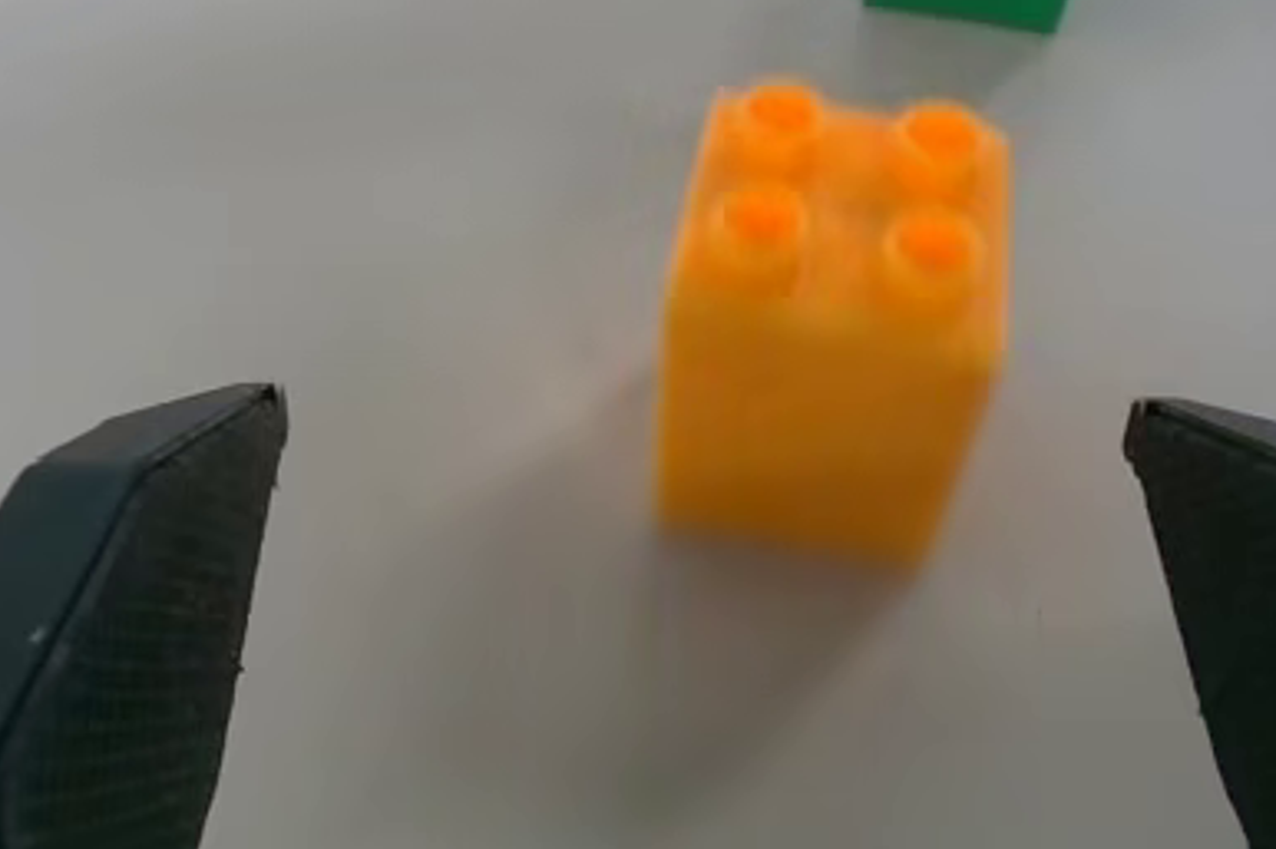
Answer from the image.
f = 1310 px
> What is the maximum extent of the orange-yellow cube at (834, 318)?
5.1 cm
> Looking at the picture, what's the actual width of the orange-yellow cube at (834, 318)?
3.4 cm
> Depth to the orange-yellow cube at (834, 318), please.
13.1 cm
